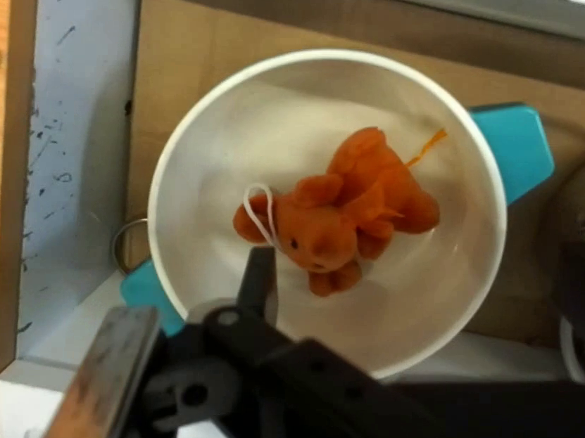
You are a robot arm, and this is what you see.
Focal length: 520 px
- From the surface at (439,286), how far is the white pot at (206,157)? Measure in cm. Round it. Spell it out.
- Eleven centimetres.
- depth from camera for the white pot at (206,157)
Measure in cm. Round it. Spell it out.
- Twenty-one centimetres.
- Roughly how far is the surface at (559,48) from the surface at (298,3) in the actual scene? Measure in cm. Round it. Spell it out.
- Eleven centimetres.
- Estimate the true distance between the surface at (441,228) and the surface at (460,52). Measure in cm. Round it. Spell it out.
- Eight centimetres.
